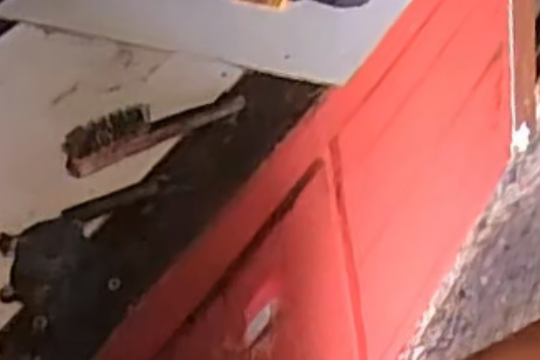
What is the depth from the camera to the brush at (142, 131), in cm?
107.6
